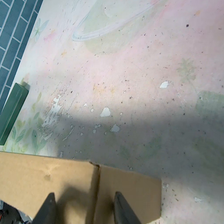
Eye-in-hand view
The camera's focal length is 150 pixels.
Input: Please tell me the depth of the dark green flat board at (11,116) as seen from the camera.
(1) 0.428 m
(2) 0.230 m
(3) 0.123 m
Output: 1
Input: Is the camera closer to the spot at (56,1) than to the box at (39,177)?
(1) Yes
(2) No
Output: 2
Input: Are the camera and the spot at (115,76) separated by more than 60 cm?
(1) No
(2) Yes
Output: 1
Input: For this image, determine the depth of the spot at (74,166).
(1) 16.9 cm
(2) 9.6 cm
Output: 2
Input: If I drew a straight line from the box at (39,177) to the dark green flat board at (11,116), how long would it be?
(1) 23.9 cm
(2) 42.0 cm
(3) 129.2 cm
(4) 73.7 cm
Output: 2
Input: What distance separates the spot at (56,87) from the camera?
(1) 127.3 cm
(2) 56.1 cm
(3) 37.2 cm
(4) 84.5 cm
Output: 3
